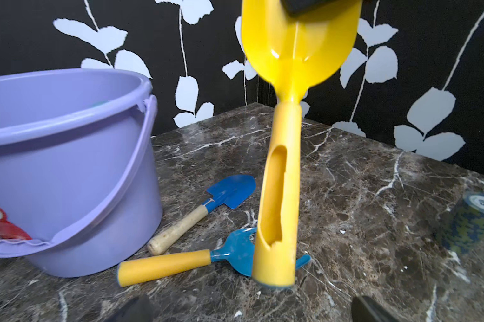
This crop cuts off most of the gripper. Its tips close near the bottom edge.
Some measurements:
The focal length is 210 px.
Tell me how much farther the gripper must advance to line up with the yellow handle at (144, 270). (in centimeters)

10.9 centimeters more.

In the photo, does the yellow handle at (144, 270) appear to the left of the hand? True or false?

true

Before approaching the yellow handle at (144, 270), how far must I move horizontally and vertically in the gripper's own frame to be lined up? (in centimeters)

To line the gripper up with the yellow handle at (144, 270) in its own frame, it should move 11.7 centimeters left and 9.9 centimeters down.

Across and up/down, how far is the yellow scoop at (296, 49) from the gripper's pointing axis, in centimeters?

The alignment correction needed for the yellow scoop at (296, 49) in the tool frame is 2.9 centimeters right and 9.8 centimeters up.

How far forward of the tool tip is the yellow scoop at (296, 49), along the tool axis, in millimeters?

91 millimeters in the pointing direction.

